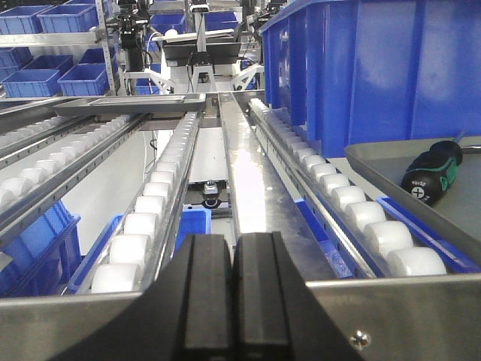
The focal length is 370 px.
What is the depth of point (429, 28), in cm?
36.0
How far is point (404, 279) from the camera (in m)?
0.138
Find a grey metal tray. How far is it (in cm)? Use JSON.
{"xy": [183, 101], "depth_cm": 91.7}
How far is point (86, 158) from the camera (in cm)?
52.1
